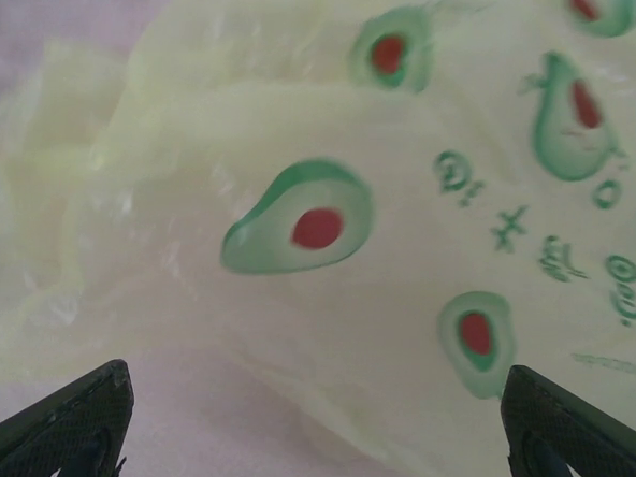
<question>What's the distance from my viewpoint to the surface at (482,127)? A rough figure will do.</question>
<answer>~235 millimetres</answer>
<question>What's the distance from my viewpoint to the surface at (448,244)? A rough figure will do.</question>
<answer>~211 millimetres</answer>
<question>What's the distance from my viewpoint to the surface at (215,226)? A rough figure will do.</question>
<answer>~182 millimetres</answer>
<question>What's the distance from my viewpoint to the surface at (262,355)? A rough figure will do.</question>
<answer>~177 millimetres</answer>
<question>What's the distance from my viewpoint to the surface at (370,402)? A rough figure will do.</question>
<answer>~179 millimetres</answer>
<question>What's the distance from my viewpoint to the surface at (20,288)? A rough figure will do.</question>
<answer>~169 millimetres</answer>
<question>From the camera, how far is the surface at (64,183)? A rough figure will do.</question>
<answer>~188 millimetres</answer>
